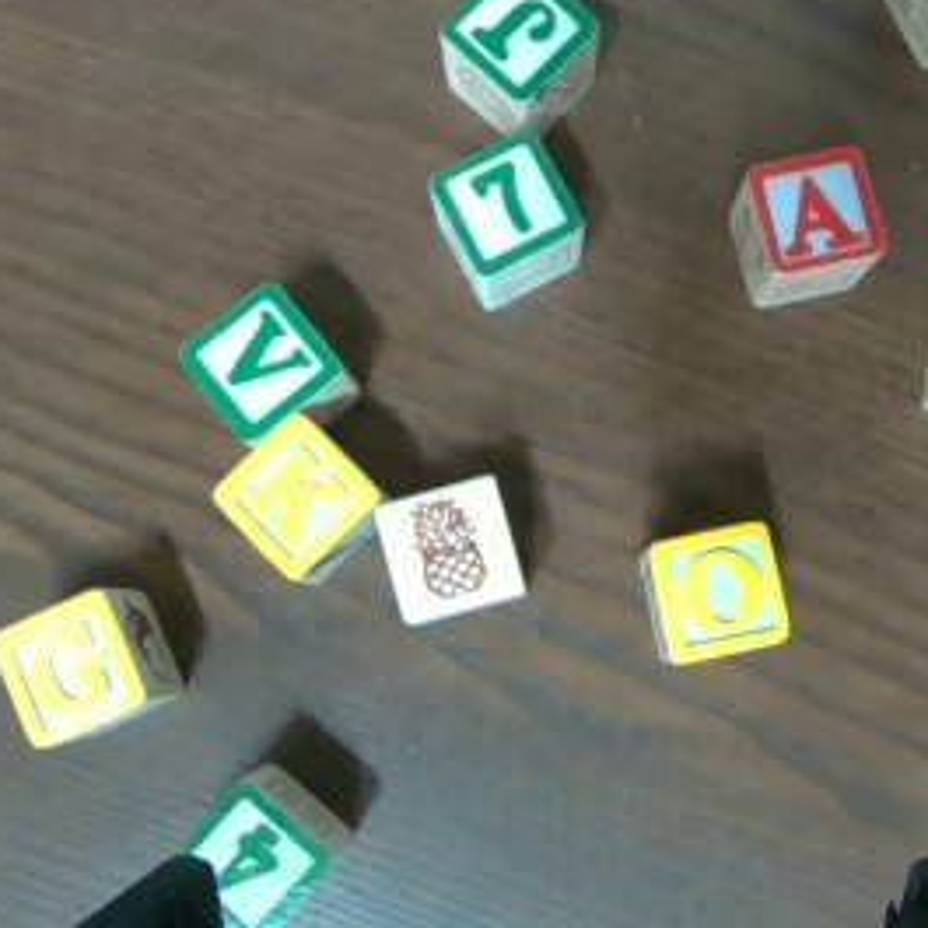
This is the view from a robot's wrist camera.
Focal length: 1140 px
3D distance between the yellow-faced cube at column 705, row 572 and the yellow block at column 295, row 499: 3.9in
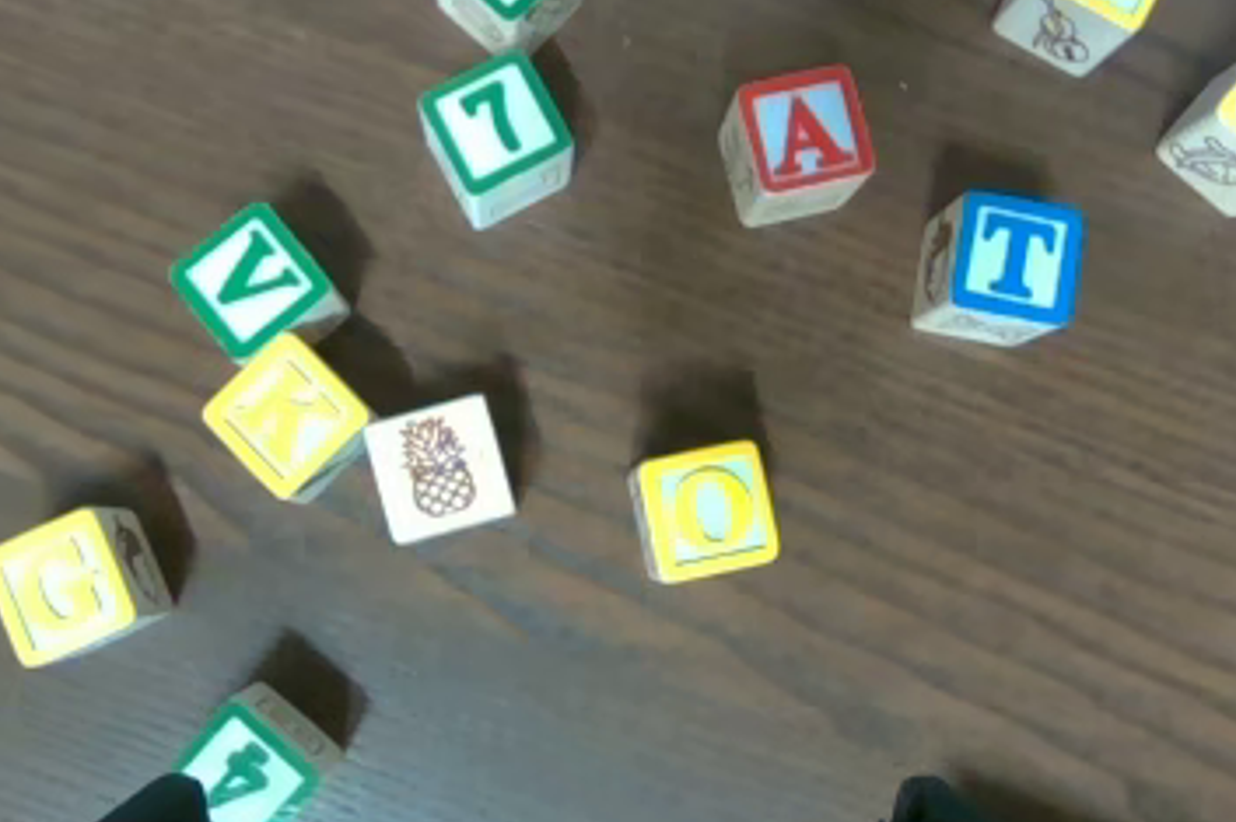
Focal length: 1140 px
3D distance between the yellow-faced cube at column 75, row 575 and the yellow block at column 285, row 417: 2.5in
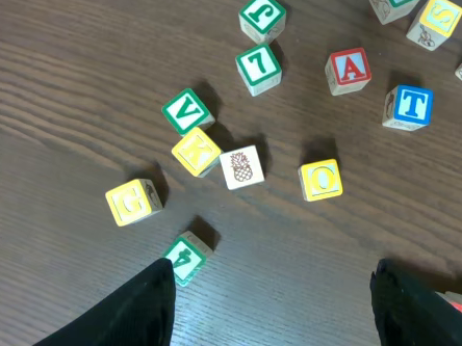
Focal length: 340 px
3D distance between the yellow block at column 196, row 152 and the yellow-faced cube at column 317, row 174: 3.9in
